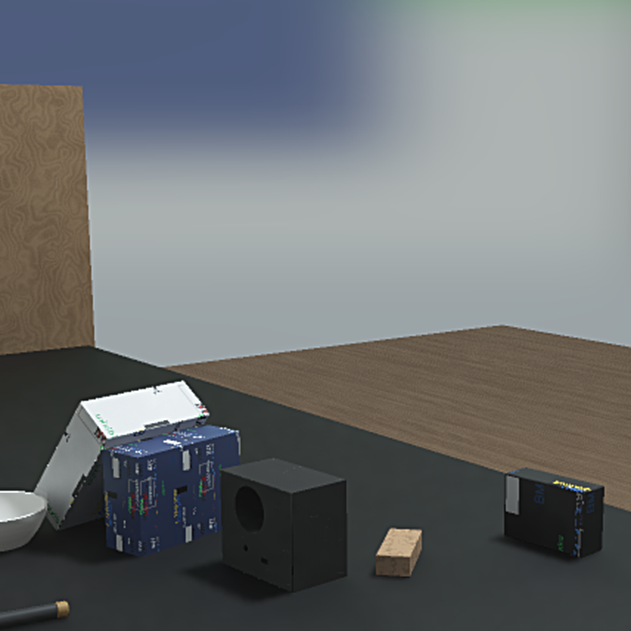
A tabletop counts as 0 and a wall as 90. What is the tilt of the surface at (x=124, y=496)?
90°
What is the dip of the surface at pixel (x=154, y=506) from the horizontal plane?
90°
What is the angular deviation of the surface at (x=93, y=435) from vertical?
1°
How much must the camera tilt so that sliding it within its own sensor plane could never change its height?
82°
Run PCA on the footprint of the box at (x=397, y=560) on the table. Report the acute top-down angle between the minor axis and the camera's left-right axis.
13°
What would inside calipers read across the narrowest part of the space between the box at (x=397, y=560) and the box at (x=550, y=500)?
88 millimetres
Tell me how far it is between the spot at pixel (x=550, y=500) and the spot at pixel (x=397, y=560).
159 millimetres
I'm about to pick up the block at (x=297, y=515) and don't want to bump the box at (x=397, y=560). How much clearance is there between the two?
24 millimetres
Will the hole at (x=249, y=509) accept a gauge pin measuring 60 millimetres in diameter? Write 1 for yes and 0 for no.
0
